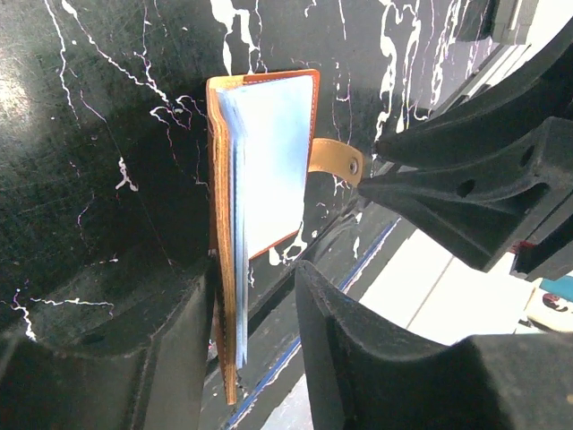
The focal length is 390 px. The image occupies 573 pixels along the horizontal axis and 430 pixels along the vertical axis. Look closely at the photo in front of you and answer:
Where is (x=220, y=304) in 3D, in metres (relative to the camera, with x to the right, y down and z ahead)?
(-0.024, 0.033, 0.140)

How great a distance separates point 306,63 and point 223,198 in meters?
0.128

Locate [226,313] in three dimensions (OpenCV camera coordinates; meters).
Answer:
(-0.022, 0.036, 0.138)

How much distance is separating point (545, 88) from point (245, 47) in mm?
126

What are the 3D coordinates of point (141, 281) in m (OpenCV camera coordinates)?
(-0.067, 0.031, 0.175)

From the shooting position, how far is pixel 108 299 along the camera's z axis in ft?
0.534

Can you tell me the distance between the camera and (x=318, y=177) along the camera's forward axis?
270mm

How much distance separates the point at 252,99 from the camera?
17.9 centimetres

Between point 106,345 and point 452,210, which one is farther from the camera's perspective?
point 452,210

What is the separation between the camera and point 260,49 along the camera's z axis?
0.602 feet

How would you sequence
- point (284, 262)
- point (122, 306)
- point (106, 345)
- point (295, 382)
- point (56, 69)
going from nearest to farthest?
point (106, 345), point (56, 69), point (122, 306), point (284, 262), point (295, 382)

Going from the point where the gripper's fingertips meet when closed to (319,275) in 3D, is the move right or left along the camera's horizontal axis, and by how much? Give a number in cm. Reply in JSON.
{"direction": "right", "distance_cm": 2.3}

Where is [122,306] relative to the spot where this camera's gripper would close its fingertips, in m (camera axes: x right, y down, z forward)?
(-0.061, 0.023, 0.021)

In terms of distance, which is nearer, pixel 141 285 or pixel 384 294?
pixel 141 285

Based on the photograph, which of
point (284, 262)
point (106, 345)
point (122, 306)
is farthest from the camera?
point (284, 262)

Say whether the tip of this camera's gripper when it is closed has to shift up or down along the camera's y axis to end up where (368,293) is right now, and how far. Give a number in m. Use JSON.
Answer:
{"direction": "down", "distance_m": 0.071}

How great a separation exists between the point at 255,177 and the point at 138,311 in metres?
0.118

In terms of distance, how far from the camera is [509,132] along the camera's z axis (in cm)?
18.8

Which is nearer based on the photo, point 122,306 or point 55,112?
point 55,112

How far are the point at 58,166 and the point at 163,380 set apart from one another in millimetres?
93

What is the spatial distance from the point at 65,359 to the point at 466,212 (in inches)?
7.10

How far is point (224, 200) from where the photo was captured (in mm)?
119

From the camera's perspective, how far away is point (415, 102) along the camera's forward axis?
36.3 centimetres

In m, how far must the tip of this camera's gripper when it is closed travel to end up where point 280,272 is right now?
0.129

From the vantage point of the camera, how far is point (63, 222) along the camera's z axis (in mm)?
135

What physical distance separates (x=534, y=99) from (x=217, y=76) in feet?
0.443

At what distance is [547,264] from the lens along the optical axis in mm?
169
